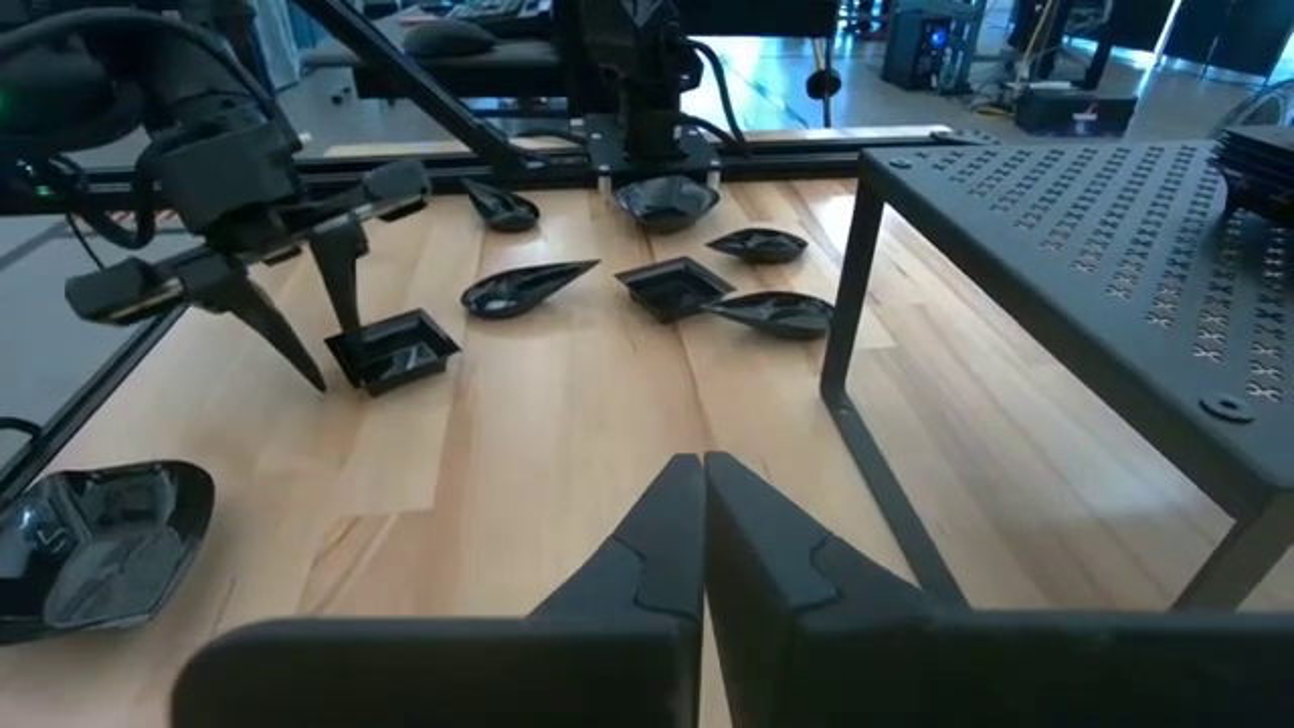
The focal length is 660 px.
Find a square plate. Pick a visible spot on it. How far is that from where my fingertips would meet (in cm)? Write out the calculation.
Where the fingertips would meet: at (705, 481), depth ≈ 10.9 cm
Square plate: at (672, 286), depth ≈ 45.8 cm
Forward = object depth - fingertip depth = 45.8 - 10.9 = 34.9 cm
Right of the fingertips ≈ 1.0 cm
Down from the fingertips ≈ -7.7 cm
Straight-line distance = √(forward² + right² + down²) = √(34.9² + 1.0² + (-7.7)²) = 35.8 cm
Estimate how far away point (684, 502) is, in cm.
8.4
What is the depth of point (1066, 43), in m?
3.790
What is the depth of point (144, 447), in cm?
33.5
